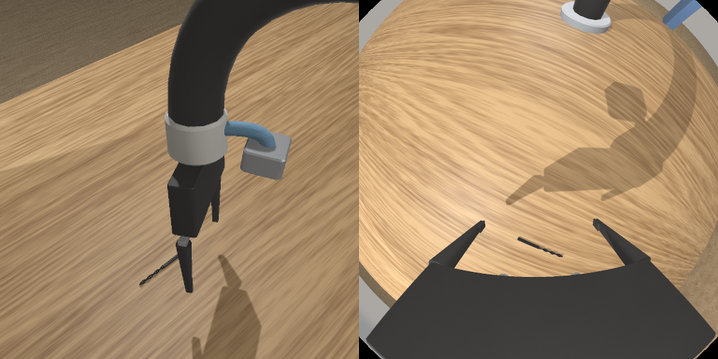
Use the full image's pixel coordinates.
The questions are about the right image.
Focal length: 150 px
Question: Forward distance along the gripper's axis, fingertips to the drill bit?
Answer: About 3.4 centimeters

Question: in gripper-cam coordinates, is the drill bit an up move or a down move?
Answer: Down

